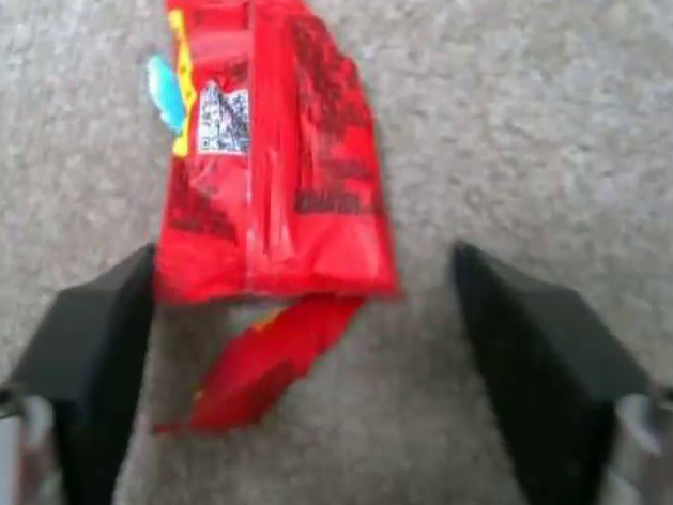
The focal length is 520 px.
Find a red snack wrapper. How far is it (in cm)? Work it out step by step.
Location: (270, 153)
Edge pixels: (167, 205), (380, 174)
Size in pixels = sqrt((380 - 167)**2 + (205 - 174)**2) = 215 px
Real size ~ 5.1 cm
Depth = focal length * real size / size in pixels = 520 * 5.1 / 215 = 12.3 cm
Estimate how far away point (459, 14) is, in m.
0.14
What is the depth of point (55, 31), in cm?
15.2
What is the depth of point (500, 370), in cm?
10.2
